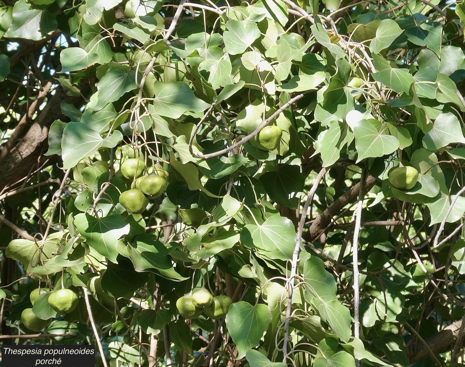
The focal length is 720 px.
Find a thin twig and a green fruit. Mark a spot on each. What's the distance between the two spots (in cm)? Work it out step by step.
Thin twig: at (295, 262), depth ≈ 78.5 cm
Green fruit: at (404, 177), depth ≈ 81.7 cm
Offset across the image ≈ 15.5 cm
Depth offset = 81.7 - 78.5 = 3.2 cm
Straight-line distance = sqrt(offset across the image^2 + depth offset^2) = sqrt(15.5^2 + 3.2^2) = 15.8 cm
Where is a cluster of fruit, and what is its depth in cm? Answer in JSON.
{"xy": [203, 305], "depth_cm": 84.8}
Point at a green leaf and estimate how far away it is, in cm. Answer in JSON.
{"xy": [152, 257], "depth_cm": 82.5}
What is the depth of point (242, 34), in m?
0.875
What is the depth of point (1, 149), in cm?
125.3
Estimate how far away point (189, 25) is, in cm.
103.3
